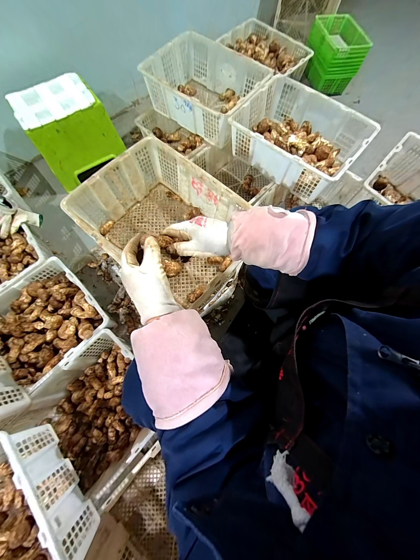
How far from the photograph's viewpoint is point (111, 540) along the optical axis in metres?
0.61

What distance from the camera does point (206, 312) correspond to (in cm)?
85.2

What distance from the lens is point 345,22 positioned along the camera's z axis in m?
1.29

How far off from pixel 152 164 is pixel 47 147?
542 mm

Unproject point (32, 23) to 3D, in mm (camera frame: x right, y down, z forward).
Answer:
(-911, -1316, 1026)

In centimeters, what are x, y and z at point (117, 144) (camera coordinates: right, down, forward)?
(-47.0, -69.2, 101.8)

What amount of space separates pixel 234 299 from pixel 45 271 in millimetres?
767

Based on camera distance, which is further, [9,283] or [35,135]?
[35,135]

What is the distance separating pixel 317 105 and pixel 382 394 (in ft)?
3.58

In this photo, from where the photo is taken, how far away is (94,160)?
1.00 m

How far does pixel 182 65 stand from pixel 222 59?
8.32 inches

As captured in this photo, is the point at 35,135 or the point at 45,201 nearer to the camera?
the point at 35,135

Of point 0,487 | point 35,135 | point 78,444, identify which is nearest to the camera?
point 0,487

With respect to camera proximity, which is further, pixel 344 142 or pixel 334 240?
pixel 344 142

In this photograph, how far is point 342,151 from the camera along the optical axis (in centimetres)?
88.0

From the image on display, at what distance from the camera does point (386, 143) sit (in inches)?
42.97

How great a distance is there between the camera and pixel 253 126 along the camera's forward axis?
92.5cm

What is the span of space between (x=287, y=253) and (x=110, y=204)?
600mm

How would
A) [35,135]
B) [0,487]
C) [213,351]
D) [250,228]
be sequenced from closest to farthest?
[213,351] < [250,228] < [0,487] < [35,135]

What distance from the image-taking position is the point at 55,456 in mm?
550

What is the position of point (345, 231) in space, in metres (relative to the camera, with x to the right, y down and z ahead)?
(0.202, -0.072, 0.297)

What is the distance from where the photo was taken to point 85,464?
2.179 ft

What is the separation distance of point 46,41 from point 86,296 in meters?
1.47
